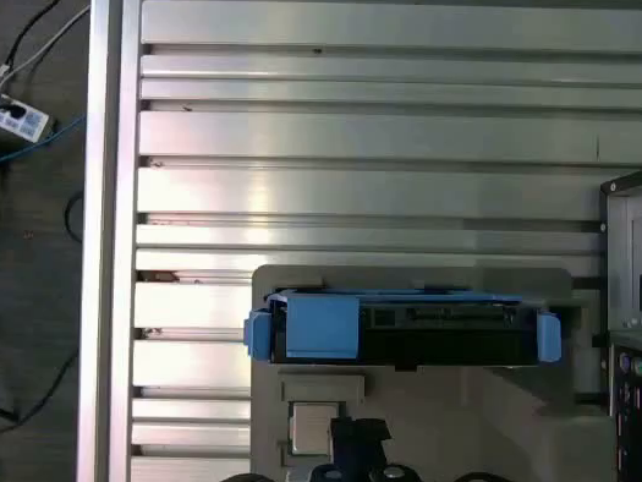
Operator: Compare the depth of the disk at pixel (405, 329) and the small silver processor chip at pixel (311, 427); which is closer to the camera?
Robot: disk
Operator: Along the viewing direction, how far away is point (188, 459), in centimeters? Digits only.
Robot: 32.7
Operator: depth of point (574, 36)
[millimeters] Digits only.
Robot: 345
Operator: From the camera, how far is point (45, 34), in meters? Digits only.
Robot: 1.216
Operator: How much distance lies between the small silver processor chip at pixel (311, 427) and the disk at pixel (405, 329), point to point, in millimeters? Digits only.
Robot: 163
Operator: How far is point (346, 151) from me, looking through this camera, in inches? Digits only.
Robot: 13.4
